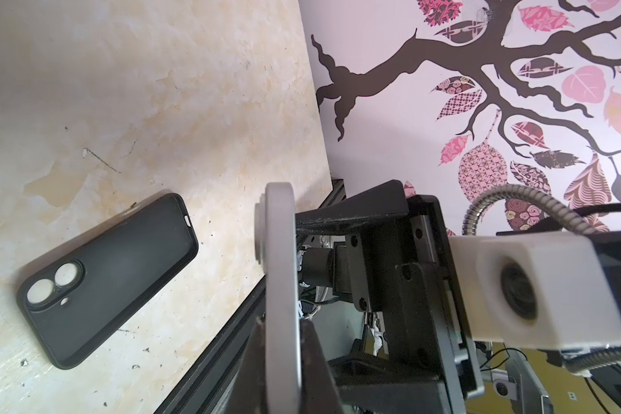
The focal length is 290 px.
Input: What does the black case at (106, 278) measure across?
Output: The black case at (106, 278) measures 7.4 cm across.
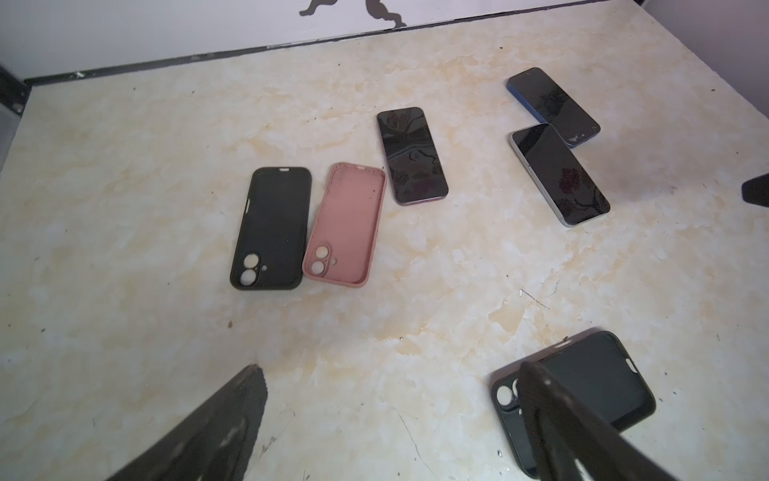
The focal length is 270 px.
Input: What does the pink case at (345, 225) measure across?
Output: The pink case at (345, 225) measures 7.6 cm across.
